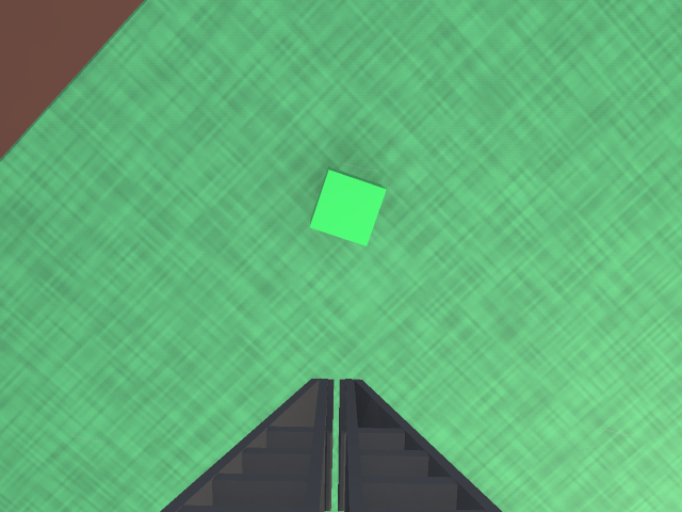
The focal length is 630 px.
From the camera, pixel (148, 425) is more distant than the block at (347, 206) by 0.064 m.
Along the camera's viewing axis, pixel (41, 214) is 0.421 m out.
The vector from the block at (347, 206) to pixel (148, 425) has a length of 0.219 m.
The distance from the camera to pixel (183, 313) is 0.437 m.
